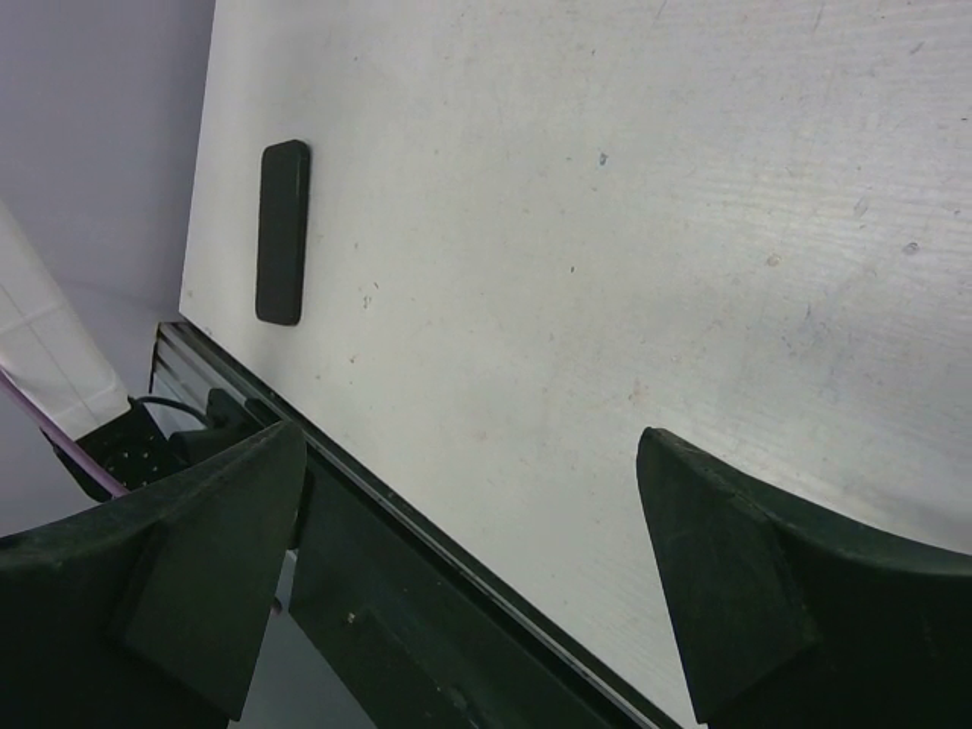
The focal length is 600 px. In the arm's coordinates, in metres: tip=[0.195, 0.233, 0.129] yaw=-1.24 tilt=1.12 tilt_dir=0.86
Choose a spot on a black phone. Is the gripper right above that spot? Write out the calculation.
Black phone: at (284, 166)
Going straight down, the gripper lands at: (708, 415)
Gap right in the image: about -0.343 m
Gap up in the image: about 0.182 m
Image right, in the arm's axes = (cos(yaw), sin(yaw)) = (cos(-1.24), sin(-1.24)) = (0.325, -0.946)
Image up, in the arm's axes = (-sin(yaw), cos(yaw)) = (0.946, 0.325)
Move = gap right * image right + gap up * image up = -0.343 * (0.325, -0.946) + 0.182 * (0.946, 0.325) = (0.061, 0.384) m
Goal = tip + move = (0.195, 0.233) + (0.061, 0.384) = (0.256, 0.617) m
Length of the move = sqrt(0.061^2 + 0.384^2) = 0.389 m
Lined up (within 0.02 m)? 0.389 >= 0.02, so no
